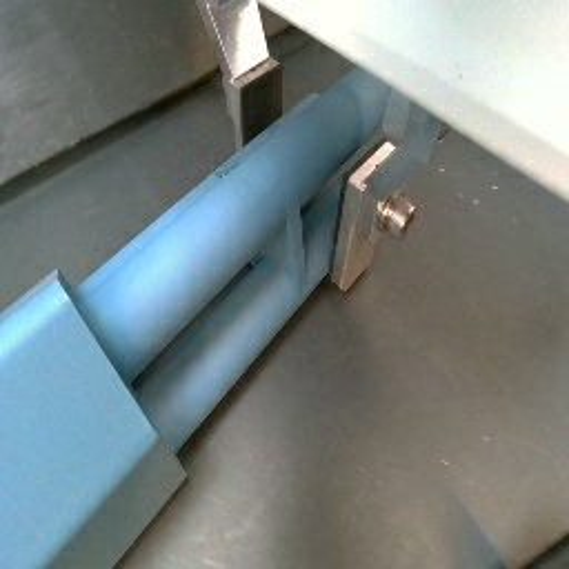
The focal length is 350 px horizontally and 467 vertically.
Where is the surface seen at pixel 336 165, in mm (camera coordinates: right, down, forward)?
(20, -32, 121)

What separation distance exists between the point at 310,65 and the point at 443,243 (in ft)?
0.37

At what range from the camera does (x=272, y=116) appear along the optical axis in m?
0.15

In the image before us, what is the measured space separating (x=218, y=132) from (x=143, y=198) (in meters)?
0.05

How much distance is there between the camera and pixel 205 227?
97 millimetres

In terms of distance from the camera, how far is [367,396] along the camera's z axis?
0.404ft

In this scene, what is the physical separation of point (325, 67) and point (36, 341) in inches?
7.20

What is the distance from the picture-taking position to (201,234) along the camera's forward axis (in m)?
0.10

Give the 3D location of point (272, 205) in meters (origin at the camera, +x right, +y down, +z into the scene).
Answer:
(-0.002, -0.019, 0.106)

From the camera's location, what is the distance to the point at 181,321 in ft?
0.32

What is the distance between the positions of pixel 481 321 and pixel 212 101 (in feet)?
0.51

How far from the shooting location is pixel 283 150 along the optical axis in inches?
4.34

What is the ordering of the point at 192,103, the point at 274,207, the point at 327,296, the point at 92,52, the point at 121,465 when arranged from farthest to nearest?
the point at 192,103 → the point at 92,52 → the point at 327,296 → the point at 274,207 → the point at 121,465

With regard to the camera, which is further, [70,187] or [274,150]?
[70,187]

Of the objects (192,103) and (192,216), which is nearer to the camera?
(192,216)

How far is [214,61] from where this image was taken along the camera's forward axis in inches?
7.57

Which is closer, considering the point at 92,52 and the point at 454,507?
the point at 454,507

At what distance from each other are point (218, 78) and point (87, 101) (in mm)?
70

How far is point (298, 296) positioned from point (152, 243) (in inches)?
2.32

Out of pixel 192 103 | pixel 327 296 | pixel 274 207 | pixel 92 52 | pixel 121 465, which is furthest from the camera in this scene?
pixel 192 103

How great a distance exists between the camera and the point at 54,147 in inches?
6.61

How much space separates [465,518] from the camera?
10.6cm

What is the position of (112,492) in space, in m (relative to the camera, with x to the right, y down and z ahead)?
(-0.041, 0.039, 0.086)
